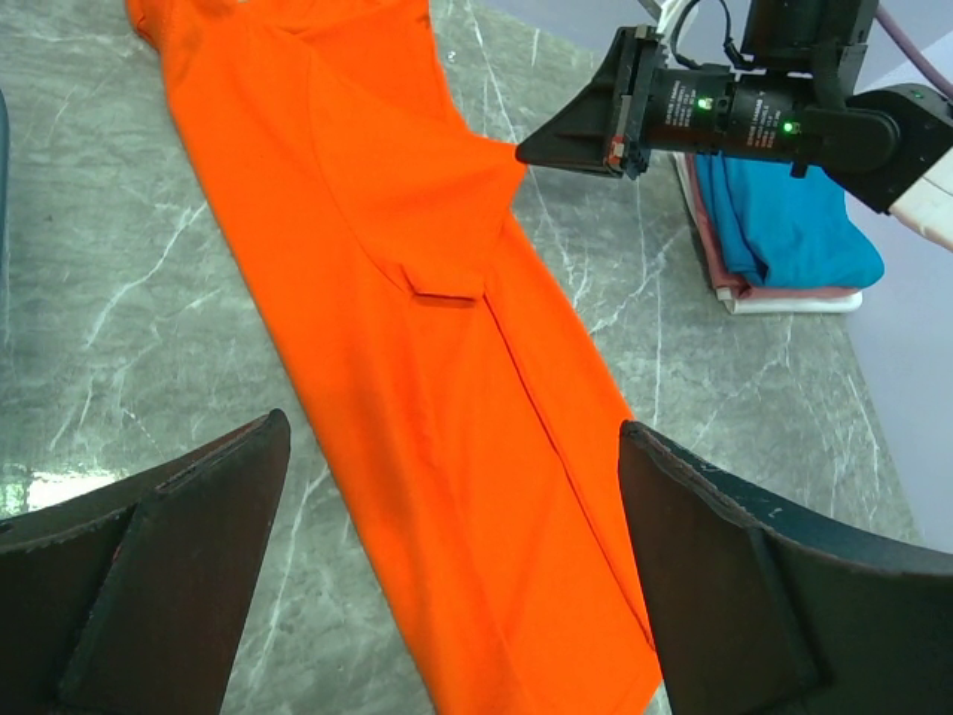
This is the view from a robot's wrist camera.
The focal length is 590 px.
fingertip distance (the orange cloth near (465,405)) (centimeters)	28.0
